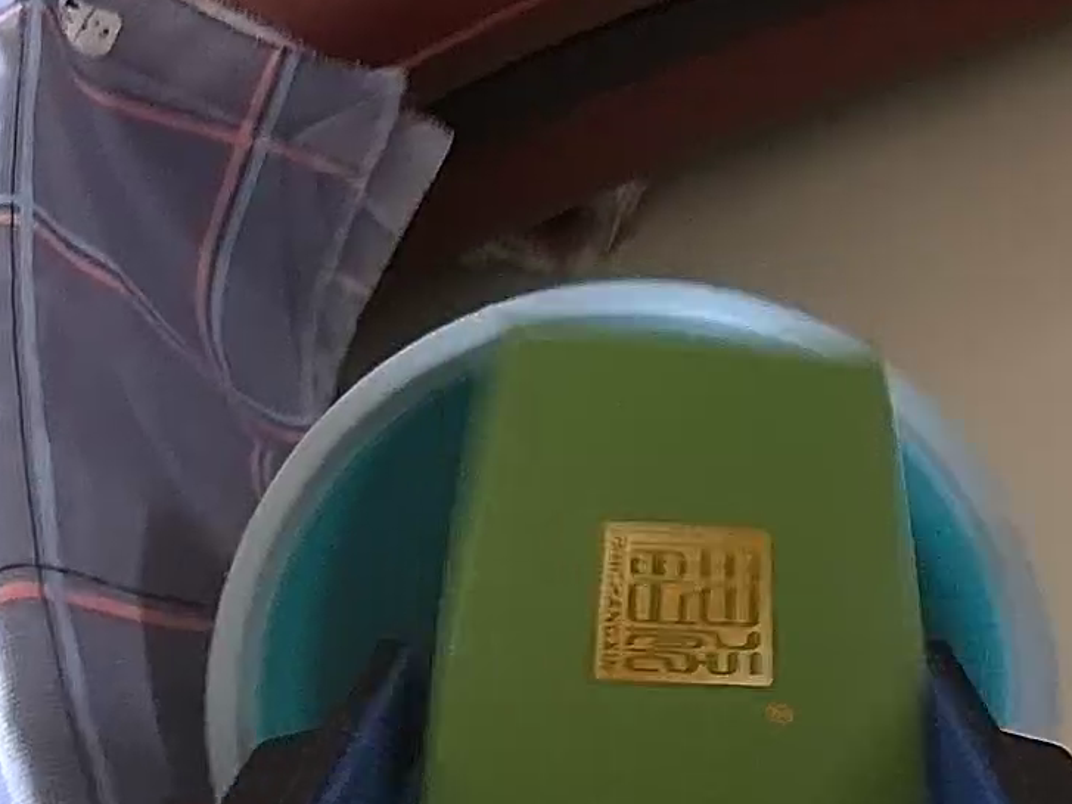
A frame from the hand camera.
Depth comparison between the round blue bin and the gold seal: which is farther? the round blue bin
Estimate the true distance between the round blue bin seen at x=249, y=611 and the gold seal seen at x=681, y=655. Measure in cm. 18.0cm
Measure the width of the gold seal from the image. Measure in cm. 2.1cm
